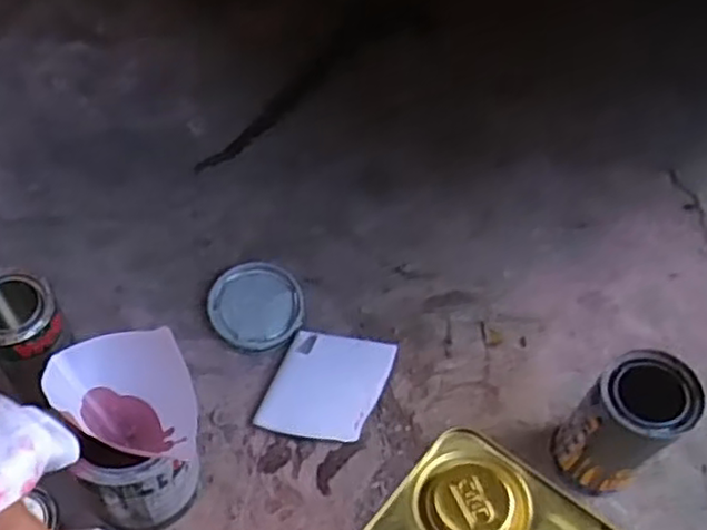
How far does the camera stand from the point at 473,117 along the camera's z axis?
892mm

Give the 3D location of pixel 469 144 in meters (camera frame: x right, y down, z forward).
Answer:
(0.117, -0.123, 0.889)

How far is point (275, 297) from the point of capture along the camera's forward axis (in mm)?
753

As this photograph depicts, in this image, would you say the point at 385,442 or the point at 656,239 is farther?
the point at 656,239

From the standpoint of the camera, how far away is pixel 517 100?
88.3cm

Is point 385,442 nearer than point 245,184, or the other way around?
point 385,442

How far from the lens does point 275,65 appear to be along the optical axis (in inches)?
35.77

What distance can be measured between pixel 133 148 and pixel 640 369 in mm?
544

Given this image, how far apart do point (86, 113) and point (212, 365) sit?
13.25 inches

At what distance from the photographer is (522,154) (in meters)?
0.874

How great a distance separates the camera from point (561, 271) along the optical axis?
809 mm

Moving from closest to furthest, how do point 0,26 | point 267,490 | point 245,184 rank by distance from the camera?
point 267,490
point 245,184
point 0,26

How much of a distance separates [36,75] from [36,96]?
32mm

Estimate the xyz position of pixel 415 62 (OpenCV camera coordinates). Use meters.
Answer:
(0.061, -0.213, 0.908)

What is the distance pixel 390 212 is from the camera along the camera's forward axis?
0.831m

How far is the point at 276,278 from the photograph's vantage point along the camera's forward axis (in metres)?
0.762

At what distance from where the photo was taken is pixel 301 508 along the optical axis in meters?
0.659

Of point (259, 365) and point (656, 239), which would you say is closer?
point (259, 365)

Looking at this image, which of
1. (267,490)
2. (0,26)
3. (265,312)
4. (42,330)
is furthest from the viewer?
(0,26)

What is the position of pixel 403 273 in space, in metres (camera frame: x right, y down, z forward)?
(0.046, 0.011, 0.795)

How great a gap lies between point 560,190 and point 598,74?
0.124 metres

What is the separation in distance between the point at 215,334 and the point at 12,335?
20.1 cm

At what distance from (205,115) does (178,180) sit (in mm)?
89
